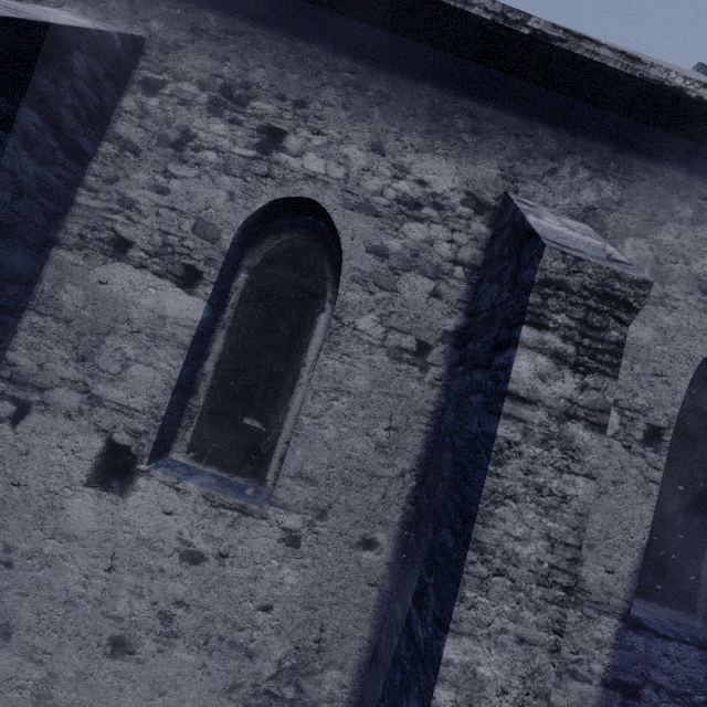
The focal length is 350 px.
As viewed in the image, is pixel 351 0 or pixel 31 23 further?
pixel 351 0

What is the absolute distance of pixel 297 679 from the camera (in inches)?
112

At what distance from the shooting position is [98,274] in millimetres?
3062

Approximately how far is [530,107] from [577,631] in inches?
186

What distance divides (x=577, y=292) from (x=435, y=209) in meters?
1.61

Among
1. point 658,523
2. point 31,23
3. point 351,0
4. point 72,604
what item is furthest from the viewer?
point 658,523

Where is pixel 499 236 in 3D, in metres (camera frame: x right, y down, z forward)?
(1.24, -0.99, 2.99)

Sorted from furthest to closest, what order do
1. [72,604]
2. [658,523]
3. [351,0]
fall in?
[658,523] > [351,0] > [72,604]

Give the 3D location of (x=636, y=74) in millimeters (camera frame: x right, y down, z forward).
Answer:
(2378, -2341, 2967)

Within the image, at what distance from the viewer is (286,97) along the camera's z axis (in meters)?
3.30

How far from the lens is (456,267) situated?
3.22 metres

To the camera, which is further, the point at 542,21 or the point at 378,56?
the point at 378,56

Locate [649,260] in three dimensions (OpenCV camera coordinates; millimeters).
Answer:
(2774, -876, 3318)

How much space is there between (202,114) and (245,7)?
1.17m

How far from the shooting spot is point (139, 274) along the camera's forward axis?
10.1 ft

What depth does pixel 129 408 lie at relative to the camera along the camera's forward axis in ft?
9.74

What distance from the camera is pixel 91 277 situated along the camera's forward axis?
3057 millimetres

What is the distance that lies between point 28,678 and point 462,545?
3535 millimetres

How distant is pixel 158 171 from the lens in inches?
125

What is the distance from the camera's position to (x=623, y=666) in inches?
117

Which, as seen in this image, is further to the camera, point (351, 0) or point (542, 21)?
point (351, 0)

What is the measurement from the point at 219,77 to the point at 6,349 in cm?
304

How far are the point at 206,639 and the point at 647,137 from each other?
5996 mm
